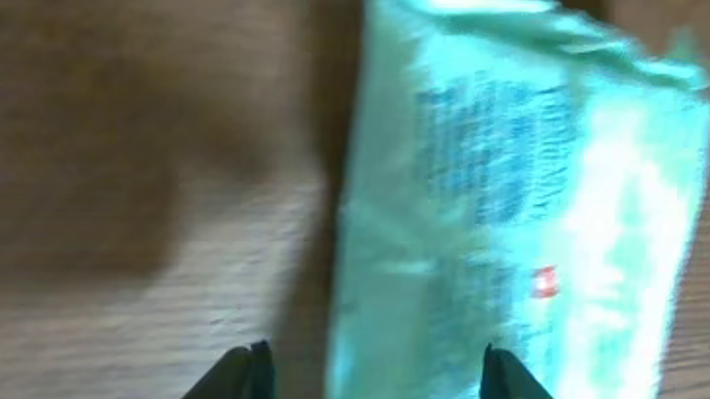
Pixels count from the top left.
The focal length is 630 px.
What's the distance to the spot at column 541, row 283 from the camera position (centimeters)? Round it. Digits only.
10
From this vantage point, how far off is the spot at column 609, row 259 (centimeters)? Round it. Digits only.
11
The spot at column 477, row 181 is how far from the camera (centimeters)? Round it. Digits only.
10
